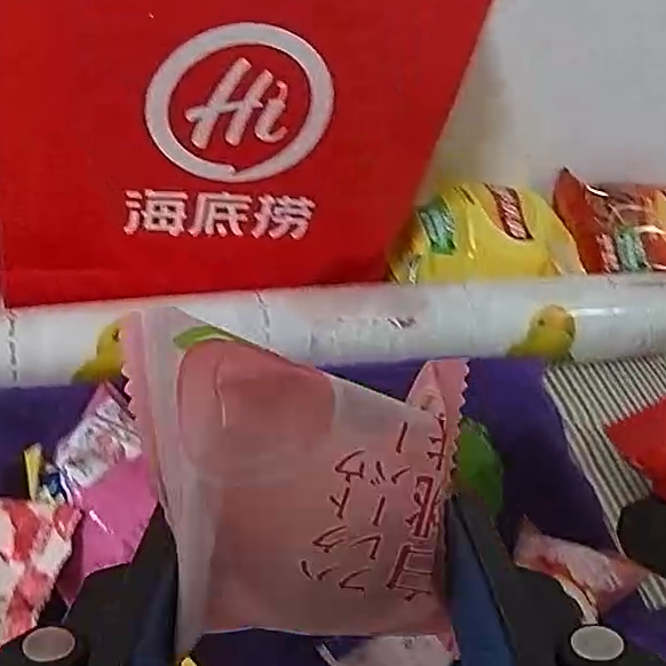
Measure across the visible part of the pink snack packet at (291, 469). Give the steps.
True size ≈ 4.7 cm
Opposite edges: (154, 480), (452, 458)
Apparent size = √((452 - 154)² + (480 - 458)²) = 299 px
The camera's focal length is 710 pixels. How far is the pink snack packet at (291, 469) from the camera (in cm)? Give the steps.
Depth = focal length · true size / apparent size = 710 · 4.7 / 299 = 11.2 cm
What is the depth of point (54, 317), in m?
0.311
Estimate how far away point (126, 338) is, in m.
0.106
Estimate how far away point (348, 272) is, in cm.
40.7
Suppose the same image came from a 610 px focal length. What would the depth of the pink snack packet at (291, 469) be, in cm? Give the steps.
Depth = focal length · true size / apparent size = 610 · 4.7 / 299 = 9.6 cm
